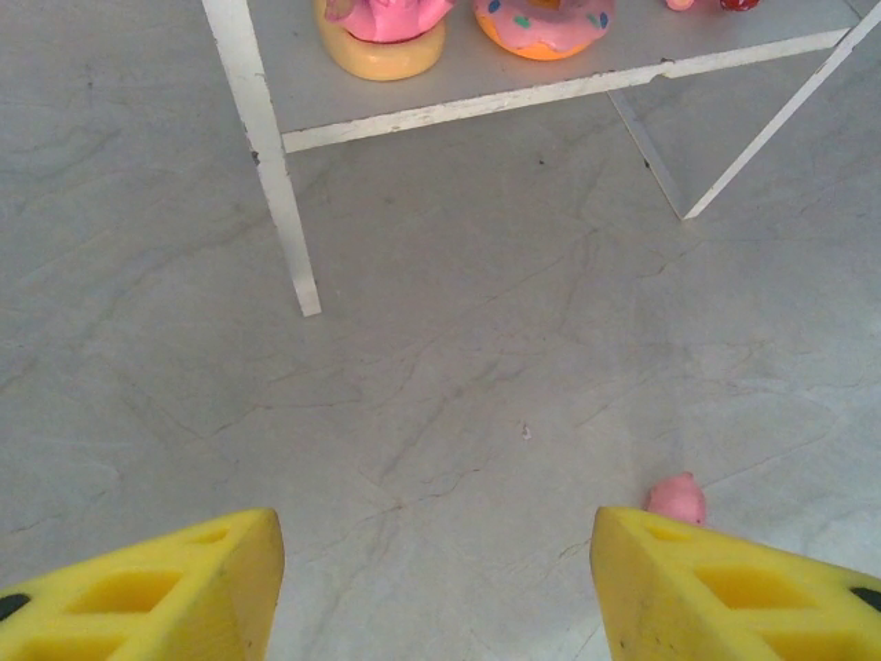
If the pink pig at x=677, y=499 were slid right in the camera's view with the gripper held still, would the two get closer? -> no
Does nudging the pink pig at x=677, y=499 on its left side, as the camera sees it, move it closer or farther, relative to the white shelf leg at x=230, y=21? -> farther
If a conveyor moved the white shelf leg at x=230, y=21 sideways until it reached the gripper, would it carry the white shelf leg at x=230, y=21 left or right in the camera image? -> right
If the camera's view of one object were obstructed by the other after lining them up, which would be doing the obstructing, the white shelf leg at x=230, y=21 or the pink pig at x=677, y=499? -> the white shelf leg
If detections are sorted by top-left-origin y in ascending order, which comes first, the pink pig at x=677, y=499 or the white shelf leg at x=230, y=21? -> the white shelf leg
